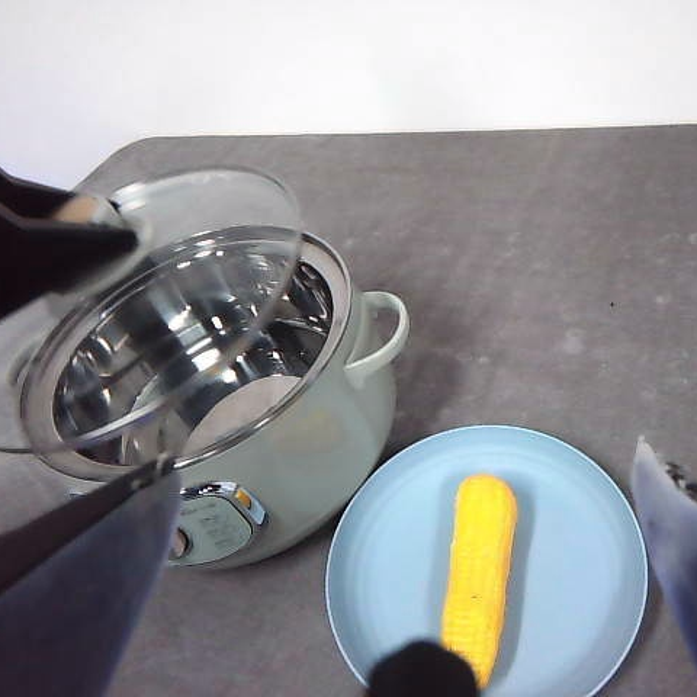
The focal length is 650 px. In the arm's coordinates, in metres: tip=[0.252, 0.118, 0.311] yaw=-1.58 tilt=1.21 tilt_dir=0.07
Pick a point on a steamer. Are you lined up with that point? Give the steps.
Steamer: pixel (299, 421)
Where the gripper would land if lowered vertically: below the image
Error right in the image ≈ -0.103 m
Error up in the image ≈ 0.181 m
Image right, in the arm's axes = (cos(yaw), sin(yaw)) = (cos(-1.58), sin(-1.58)) = (-0.009, -1.000)
Image up, in the arm's axes = (-sin(yaw), cos(yaw)) = (1.000, -0.009)
Move = error right × image right + error up × image up = -0.103 × (-0.009, -1.000) + 0.181 × (1.000, -0.009) = (0.182, 0.101) m
Goal = tip + move = (0.252, 0.118) + (0.182, 0.101) = (0.434, 0.219) m
Distance to move = √(0.182² + 0.101²) = 0.208 m
Lined up (within 0.02 m)? 0.208 ≥ 0.02, so no
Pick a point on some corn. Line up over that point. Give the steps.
Corn: pixel (477, 575)
Where the gripper would land if lowered vertically: below the image
Error right in the image ≈ -0.009 m
Error up in the image ≈ 0.113 m
Image right, in the arm's axes = (cos(yaw), sin(yaw)) = (cos(-1.58), sin(-1.58)) = (-0.009, -1.000)
Image up, in the arm's axes = (-sin(yaw), cos(yaw)) = (1.000, -0.009)
Move = error right × image right + error up × image up = -0.009 × (-0.009, -1.000) + 0.113 × (1.000, -0.009) = (0.113, 0.008) m
Goal = tip + move = (0.252, 0.118) + (0.113, 0.008) = (0.365, 0.126) m
Distance to move = √(0.113² + 0.008²) = 0.113 m
Already lined up (within 0.02 m)? 0.113 ≥ 0.02, so no
